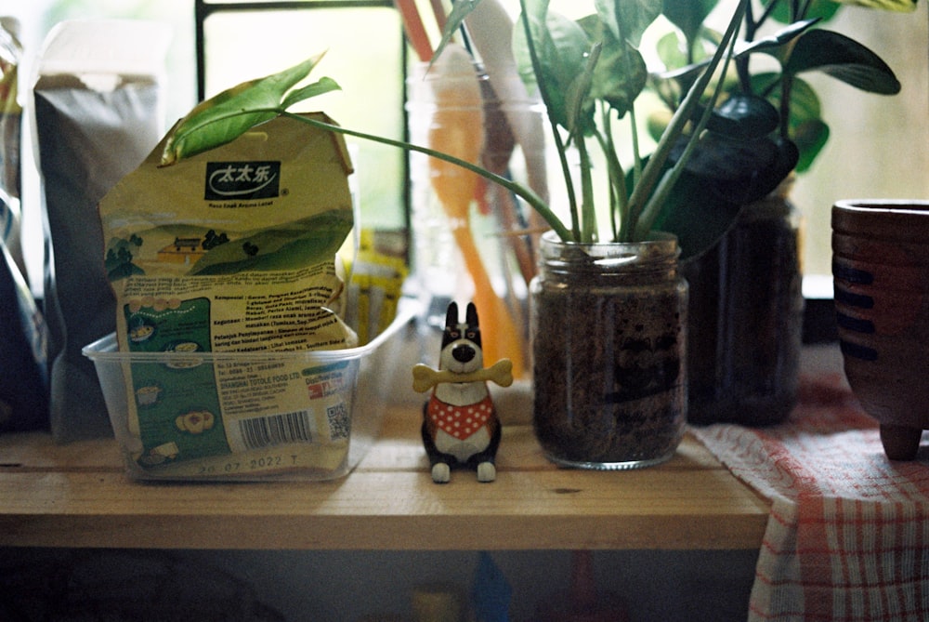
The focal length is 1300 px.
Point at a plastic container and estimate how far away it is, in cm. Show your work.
Pixel: (247, 409)
Opposite edges: (111, 417), (386, 395)
Apparent size = sqrt((386 - 111)^2 + (417 - 395)^2) = 276 px
Physical size: about 14.4 cm
Distance from the camera = focal length * physical size / apparent size = 1300 * 14.4 / 276 = 67.8 cm
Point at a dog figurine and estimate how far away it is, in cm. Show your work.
Pixel: (461, 401)
Opposite edges: (446, 483), (457, 304)
Apparent size = sqrt((457 - 446)^2 + (483 - 304)^2) = 179 px
Physical size: about 9.5 cm
Distance from the camera = focal length * physical size / apparent size = 1300 * 9.5 / 179 = 69.0 cm
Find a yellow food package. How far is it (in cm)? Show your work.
Pixel: (233, 297)
Opposite edges: (225, 470), (242, 136)
Apparent size = sqrt((242 - 225)^2 + (470 - 136)^2) = 334 px
Physical size: about 17.5 cm
Distance from the camera = focal length * physical size / apparent size = 1300 * 17.5 / 334 = 68.1 cm
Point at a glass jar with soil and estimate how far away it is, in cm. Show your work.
Pixel: (609, 351)
Opposite edges: (608, 244), (609, 469)
Apparent size = sqrt((609 - 608)^2 + (469 - 244)^2) = 225 px
Physical size: about 11.8 cm
Distance from the camera = focal length * physical size / apparent size = 1300 * 11.8 / 225 = 68.2 cm
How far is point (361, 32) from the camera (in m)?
0.888
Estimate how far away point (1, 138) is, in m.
0.755
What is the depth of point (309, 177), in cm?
69.2
